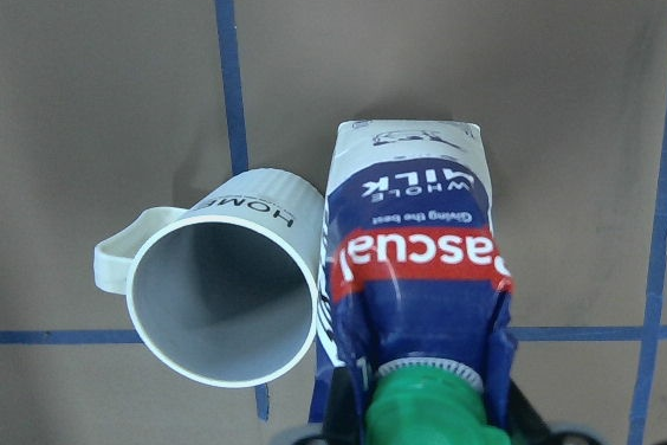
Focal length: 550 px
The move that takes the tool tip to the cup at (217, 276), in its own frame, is 10.7 cm left, 0.1 cm up and 15.5 cm forward.
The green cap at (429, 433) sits 3.4 cm from the gripper's fingertips.
